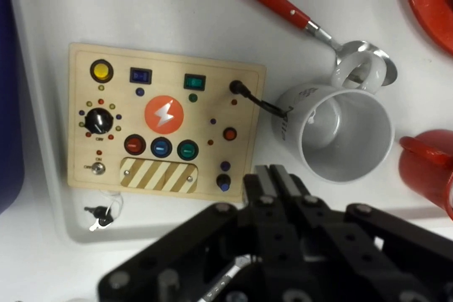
Operator: So how far away from us is the yellow button in this picture?
Robot: 30.0 centimeters, roughly.
Operator: need distance the spoon at (322, 35) to the wooden board at (170, 86)
Robot: Looks like 16.5 centimeters.
Operator: gripper aperture needed for the black dial?
Robot: Probably around 2.6 centimeters.
